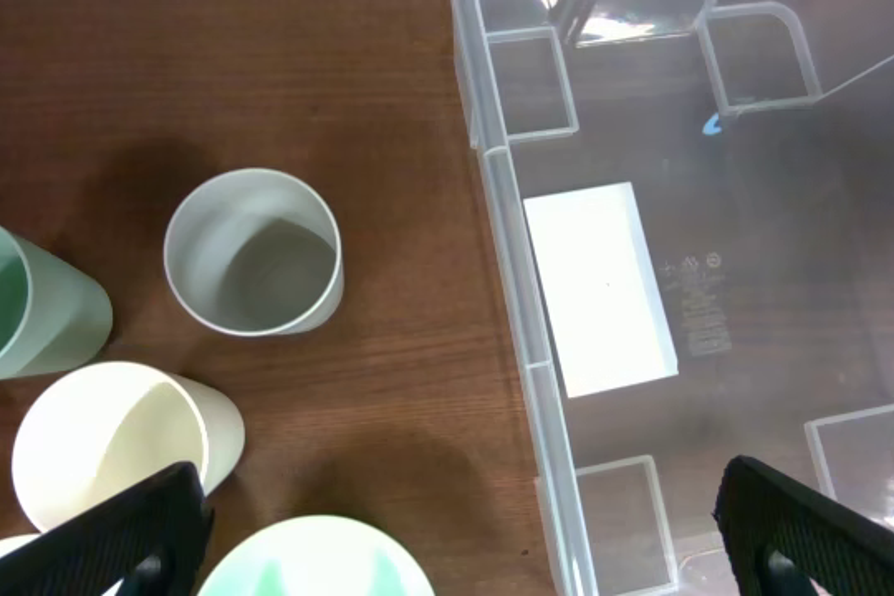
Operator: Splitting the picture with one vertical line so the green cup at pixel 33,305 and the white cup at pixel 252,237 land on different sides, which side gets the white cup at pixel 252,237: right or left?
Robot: Right
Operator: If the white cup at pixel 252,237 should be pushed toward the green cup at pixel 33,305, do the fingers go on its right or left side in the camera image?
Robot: Right
